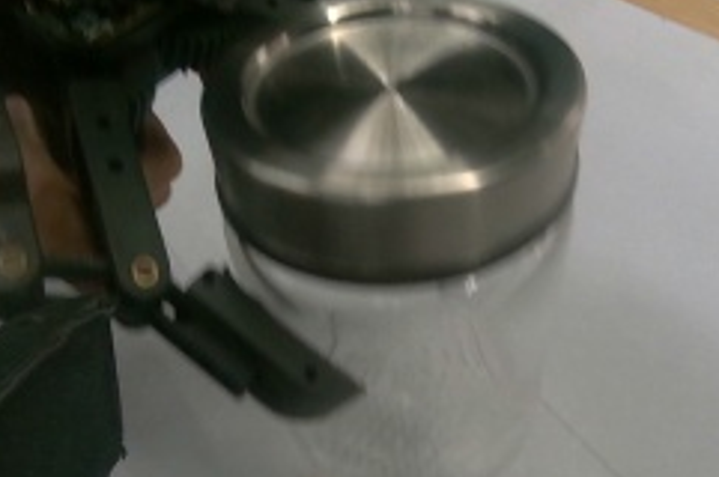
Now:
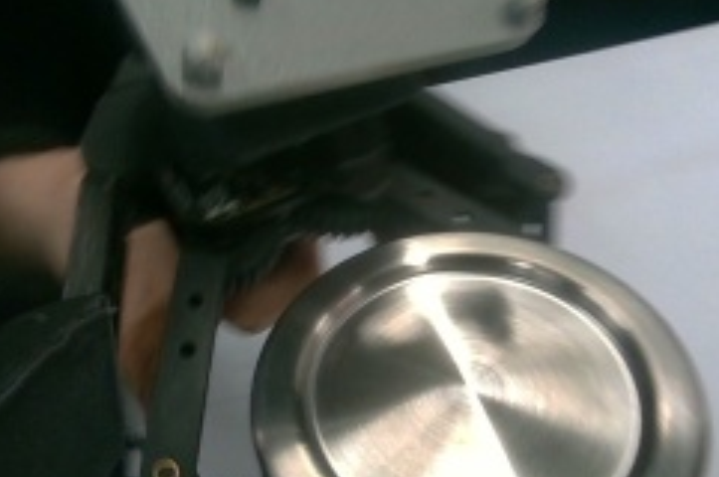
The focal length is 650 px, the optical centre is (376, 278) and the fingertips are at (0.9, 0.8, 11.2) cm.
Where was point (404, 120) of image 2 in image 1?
out of view
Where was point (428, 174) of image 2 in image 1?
out of view
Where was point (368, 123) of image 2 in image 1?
out of view
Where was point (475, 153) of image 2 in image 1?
out of view
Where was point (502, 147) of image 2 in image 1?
out of view
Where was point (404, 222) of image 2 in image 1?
[261, 26]
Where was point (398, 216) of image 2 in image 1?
[253, 23]
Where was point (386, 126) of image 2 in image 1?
out of view
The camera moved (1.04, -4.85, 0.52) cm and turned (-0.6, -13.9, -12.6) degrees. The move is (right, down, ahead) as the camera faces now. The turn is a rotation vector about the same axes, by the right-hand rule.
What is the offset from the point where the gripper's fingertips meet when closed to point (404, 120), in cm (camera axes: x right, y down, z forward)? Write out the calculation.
Same point in image 1: out of view, so can't triangulate
Estimated depth ≈ 15.3 cm
Right of the camera = (x − centre x) × depth / focal length = (404 − 376) × 15.3 / 650 = 0.7 cm
Down from the camera = (y − centre y) × depth / focal length = (120 − 278) × 15.3 / 650 = -3.7 cm
Offset = (right, down, depth) − fingertips = (0.7, -3.7, 15.3) − (0.9, 0.8, 11.2) = (-0.2, -4.5, 4.1) cm
Is that point where the fingertips would close? no
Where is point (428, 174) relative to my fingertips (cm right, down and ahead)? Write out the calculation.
Same point in image 1: out of view, so can't triangulate
Estimated depth ≈ 16.0 cm
Right of the camera = (x − centre x) × depth / focal length = (428 − 376) × 16.0 / 650 = 1.3 cm
Down from the camera = (y − centre y) × depth / focal length = (174 − 278) × 16.0 / 650 = -2.6 cm
Offset = (right, down, depth) − fingertips = (1.3, -2.6, 16.0) − (0.9, 0.8, 11.2) = (0.4, -3.4, 4.8) cm
Is that point where the fingertips would close? no
